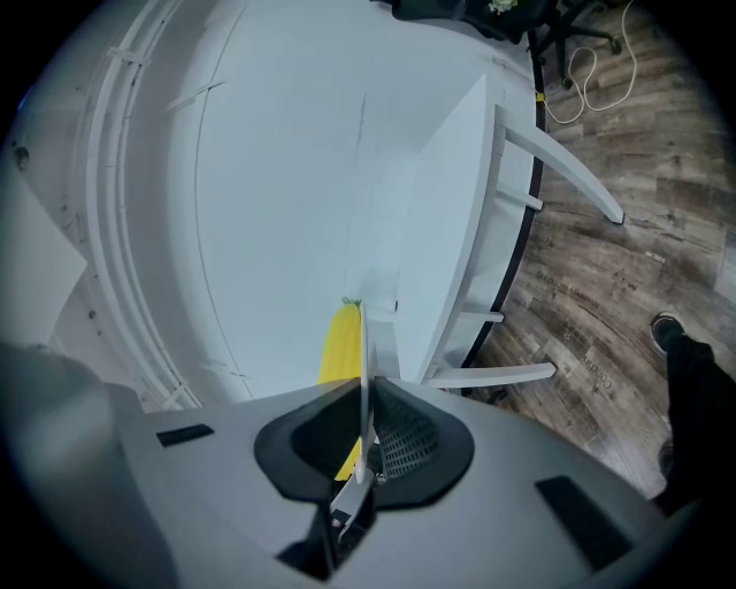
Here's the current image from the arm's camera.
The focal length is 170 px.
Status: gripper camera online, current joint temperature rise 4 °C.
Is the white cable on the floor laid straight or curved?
The cable is curved.
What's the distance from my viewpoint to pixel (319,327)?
120.5 centimeters from the camera.
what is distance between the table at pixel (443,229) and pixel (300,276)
Somewhere around 89.0 centimeters.
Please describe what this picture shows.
A fisheye view from a gripper shows white furniture with legs against a white wall, a yellow object near the jaws, a wood-patterned floor, and a person's leg and shoe at the right.
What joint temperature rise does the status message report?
4 °C
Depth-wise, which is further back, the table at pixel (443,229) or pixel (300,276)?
Pixel (300,276) is more distant.
